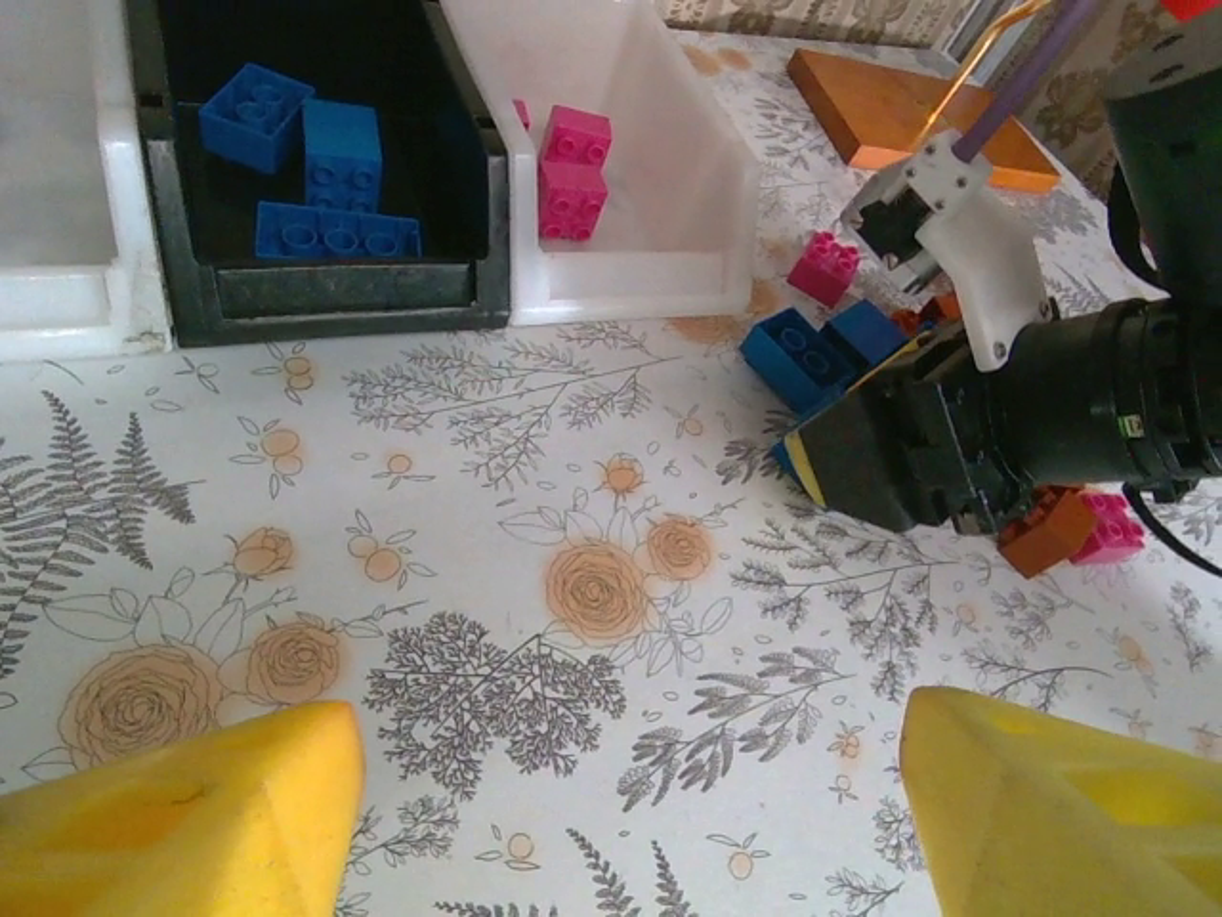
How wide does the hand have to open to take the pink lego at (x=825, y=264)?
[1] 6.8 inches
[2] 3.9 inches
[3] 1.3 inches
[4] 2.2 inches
3
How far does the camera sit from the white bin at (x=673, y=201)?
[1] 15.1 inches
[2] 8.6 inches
1
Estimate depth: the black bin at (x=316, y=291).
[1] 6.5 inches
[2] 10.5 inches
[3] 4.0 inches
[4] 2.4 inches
2
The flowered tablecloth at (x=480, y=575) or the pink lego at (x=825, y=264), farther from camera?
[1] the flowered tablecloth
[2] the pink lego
2
